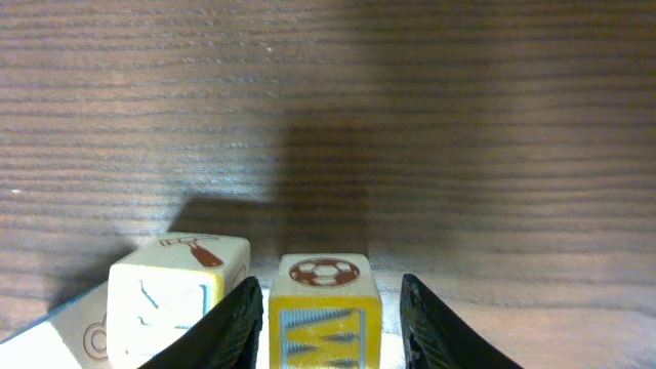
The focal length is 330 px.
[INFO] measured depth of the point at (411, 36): 10.6 cm.
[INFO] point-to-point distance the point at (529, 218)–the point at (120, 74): 14.5 cm.
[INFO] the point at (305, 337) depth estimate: 8.6 cm.
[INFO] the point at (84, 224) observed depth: 11.4 cm.
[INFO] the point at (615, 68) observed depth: 10.7 cm.
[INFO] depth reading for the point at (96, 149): 11.1 cm.
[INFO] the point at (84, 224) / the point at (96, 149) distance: 2.7 cm.
